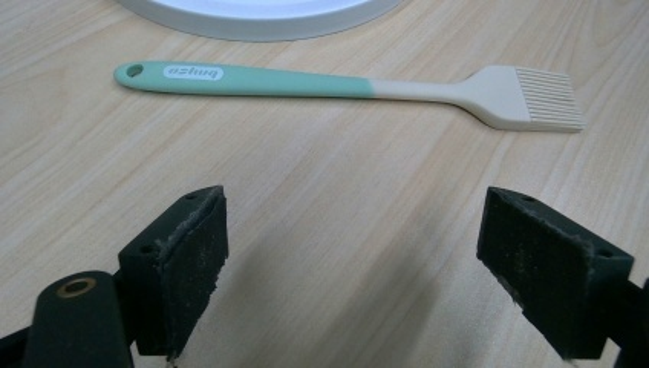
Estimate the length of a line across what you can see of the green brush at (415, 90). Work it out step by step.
True span ~ 20.2 cm
Edges: (117, 68), (576, 103)
Apparent span = sqrt((576 - 117)**2 + (103 - 68)**2) = 460 px
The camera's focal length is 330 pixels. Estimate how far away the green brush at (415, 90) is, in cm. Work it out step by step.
Distance from the camera = focal length * true span / apparent span = 330 * 20.2 / 460 = 14.5 cm
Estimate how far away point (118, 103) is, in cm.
13.8
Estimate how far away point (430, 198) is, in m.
0.130
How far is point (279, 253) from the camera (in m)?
0.117
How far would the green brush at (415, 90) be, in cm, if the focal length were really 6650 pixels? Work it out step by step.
Distance from the camera = focal length * true span / apparent span = 6650 * 20.2 / 460 = 292.0 cm
